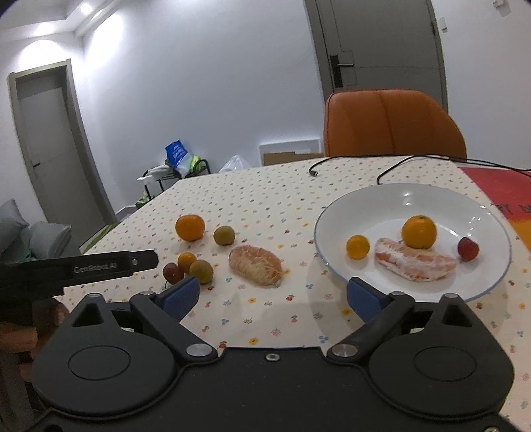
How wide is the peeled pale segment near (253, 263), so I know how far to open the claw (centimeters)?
roughly 3.5 cm
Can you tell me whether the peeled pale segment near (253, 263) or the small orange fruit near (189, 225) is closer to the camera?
the peeled pale segment
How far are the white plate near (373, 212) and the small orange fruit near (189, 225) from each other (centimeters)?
roughly 24.6 cm
